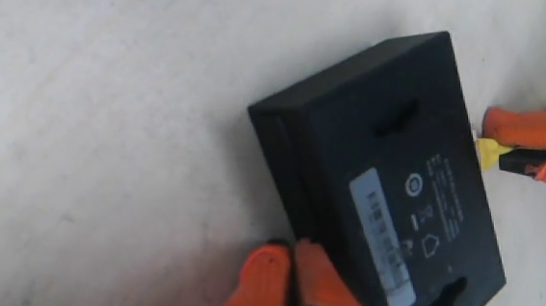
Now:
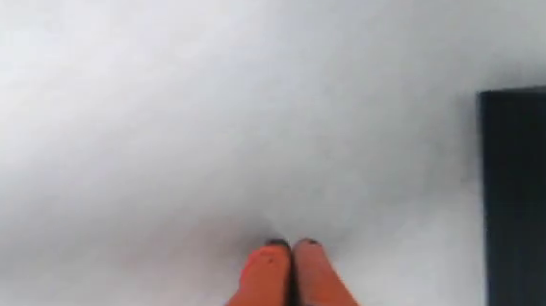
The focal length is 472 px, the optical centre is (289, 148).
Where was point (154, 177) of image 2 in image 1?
out of view
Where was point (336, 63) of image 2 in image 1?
[53, 99]
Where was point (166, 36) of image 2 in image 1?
out of view
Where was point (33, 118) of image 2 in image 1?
out of view
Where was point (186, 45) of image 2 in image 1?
out of view
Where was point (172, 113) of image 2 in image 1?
out of view
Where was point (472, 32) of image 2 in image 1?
[258, 28]
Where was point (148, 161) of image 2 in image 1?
out of view
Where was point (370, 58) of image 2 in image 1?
[111, 83]
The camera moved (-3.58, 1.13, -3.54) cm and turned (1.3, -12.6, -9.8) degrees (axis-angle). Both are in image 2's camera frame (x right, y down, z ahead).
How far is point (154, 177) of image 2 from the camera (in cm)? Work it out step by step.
In image 1: out of view, so can't triangulate
Depth by eye: about 11.9 cm
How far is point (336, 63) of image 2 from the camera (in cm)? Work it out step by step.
In image 1: (53, 99)
Lens distortion: small
Without the rotation = (53, 99) rotated by (-1.3, 12.6, 9.8) degrees = (181, 85)
Disparity in x = 181 - 336 = -155 px
Pixels from centre = 181 - 289 = -108 px
Depth = (focal length * move right - pixels from centre * move ahead) / disparity = (472 * (-3.58) - (-108) * (-3.54)) / (-155) = (-1689.76 - 382.32) / (-155) = -2072.08 / (-155) = 13.4 cm
